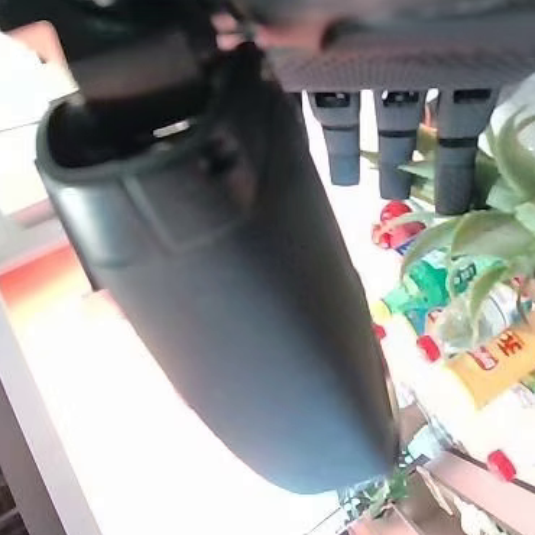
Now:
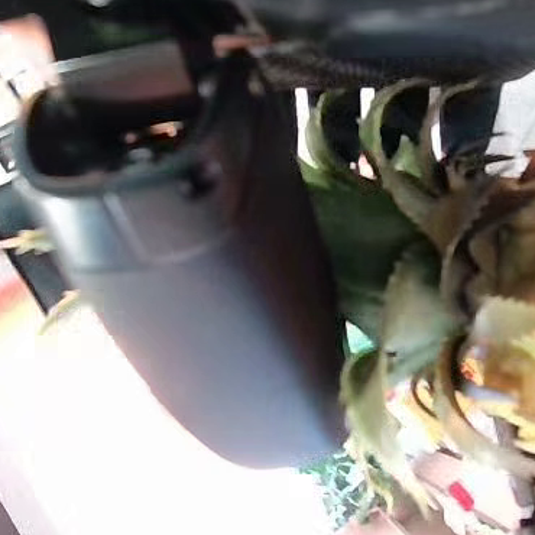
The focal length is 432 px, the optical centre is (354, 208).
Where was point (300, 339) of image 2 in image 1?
on the gripper
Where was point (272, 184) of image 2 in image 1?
on the gripper
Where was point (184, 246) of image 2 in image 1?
moved
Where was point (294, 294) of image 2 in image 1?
on the gripper
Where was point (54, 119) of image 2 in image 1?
on the gripper
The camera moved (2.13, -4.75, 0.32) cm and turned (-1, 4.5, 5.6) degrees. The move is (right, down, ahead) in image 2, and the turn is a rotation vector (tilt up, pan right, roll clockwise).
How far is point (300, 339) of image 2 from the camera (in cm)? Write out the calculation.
Match in image 1: it moves with the camera, so can't triangulate
Estimated depth ~ 7.4 cm
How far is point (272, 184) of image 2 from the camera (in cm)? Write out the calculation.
Match in image 1: it moves with the camera, so can't triangulate
Estimated depth ~ 5.7 cm
